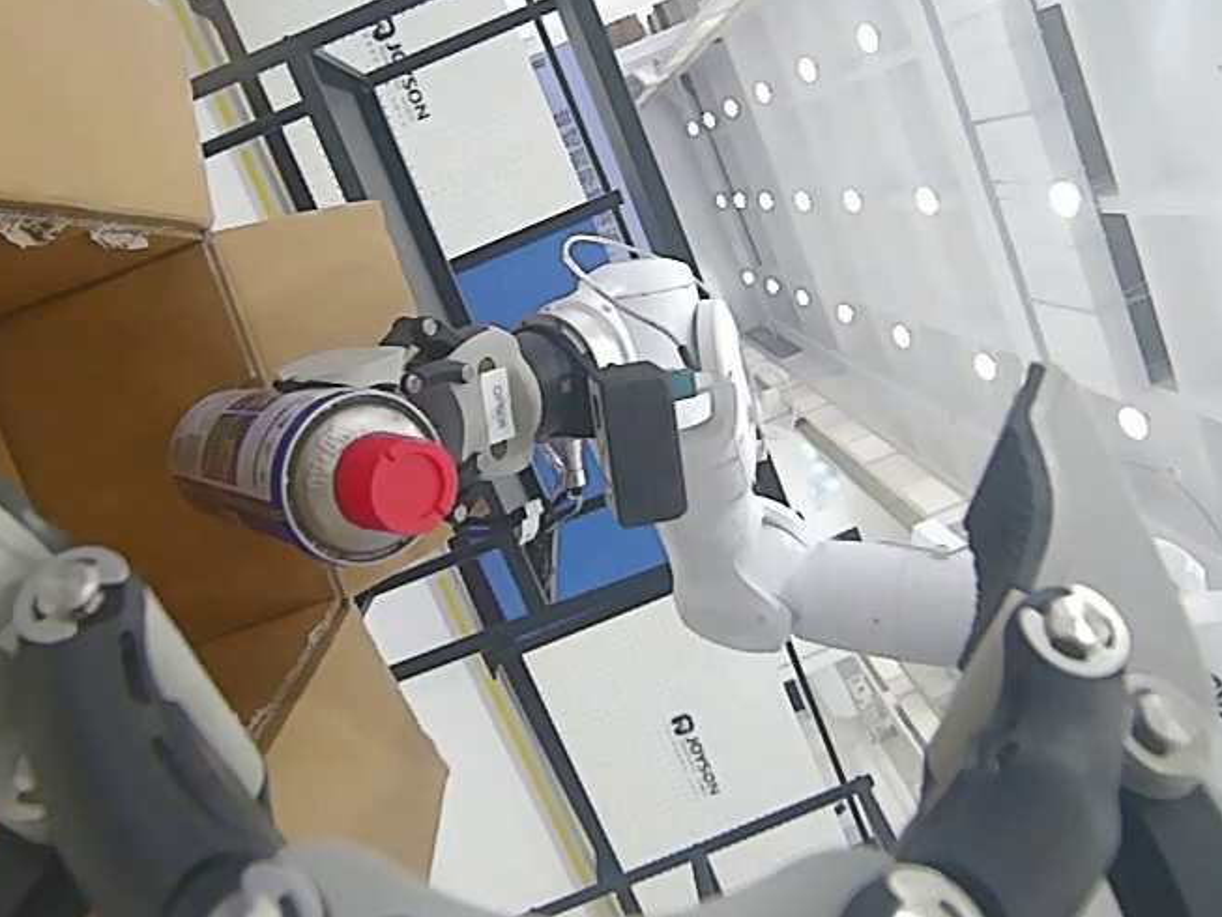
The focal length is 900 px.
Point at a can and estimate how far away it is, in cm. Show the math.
Location: (347, 474)
Edge pixels: (314, 388), (314, 554)
Size in the image = 554 - 388 = 166 px
Physical size ≈ 5.7 cm
Depth = focal length × physical size / size in the image = 900 × 5.7 / 166 = 30.9 cm
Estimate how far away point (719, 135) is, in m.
7.006
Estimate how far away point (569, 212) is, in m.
3.197
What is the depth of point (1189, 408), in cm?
502.1
